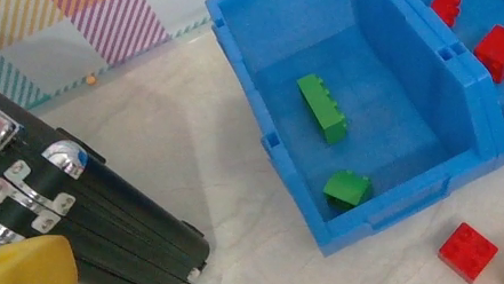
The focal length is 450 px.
Input: The green brick at pixel (332, 121): which way does the red lego at pixel (466, 251) have to move to get there, right or left?
Output: left
Input: Keeping the green brick at pixel (332, 121) where it is, which way must the black case at pixel (17, 179) be moved to reach it, right or left?
Output: right
Input: Does the red lego at pixel (466, 251) lie farther from the camera than the black case at pixel (17, 179), or closer to it?
Output: farther
